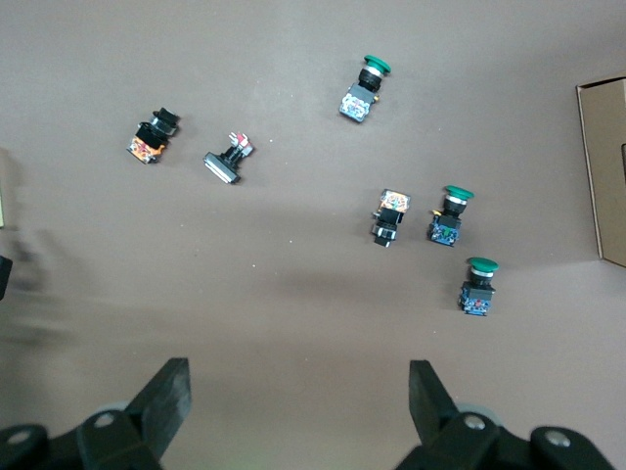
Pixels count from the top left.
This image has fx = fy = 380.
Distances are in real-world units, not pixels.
The Euclidean distance from pixel x=60, y=352 to pixel x=272, y=364 measures 353 millimetres.
Pixel x=482, y=271 has a depth from the camera of 524 millimetres.
With pixel x=587, y=111 set to zero depth, pixel x=272, y=364 sits at 116 millimetres.
Along the camera's viewing axis, pixel x=298, y=287 is 571 millimetres out.
Of the two, pixel x=338, y=453 and pixel x=186, y=165, the one nearest the camera is pixel x=186, y=165.
As the crow flies, pixel x=298, y=287 to pixel x=186, y=165 is 241 millimetres.
The distance between the lens and pixel x=60, y=352 is 618 millimetres.
